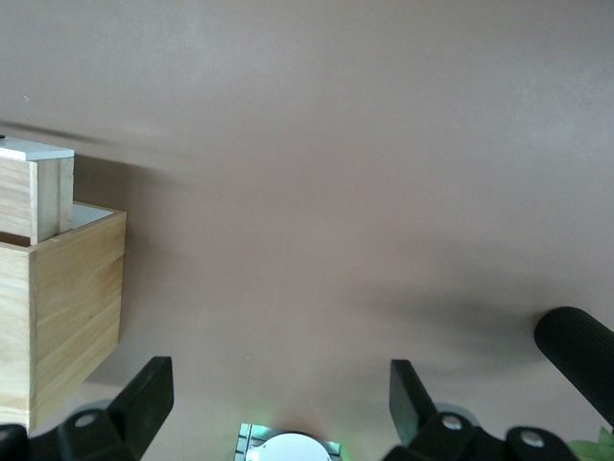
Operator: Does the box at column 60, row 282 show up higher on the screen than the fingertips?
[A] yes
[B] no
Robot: A
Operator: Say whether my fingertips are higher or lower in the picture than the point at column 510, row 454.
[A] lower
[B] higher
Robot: B
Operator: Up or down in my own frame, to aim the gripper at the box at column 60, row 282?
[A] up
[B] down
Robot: B
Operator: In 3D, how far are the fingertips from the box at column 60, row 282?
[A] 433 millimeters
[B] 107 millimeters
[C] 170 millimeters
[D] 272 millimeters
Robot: A
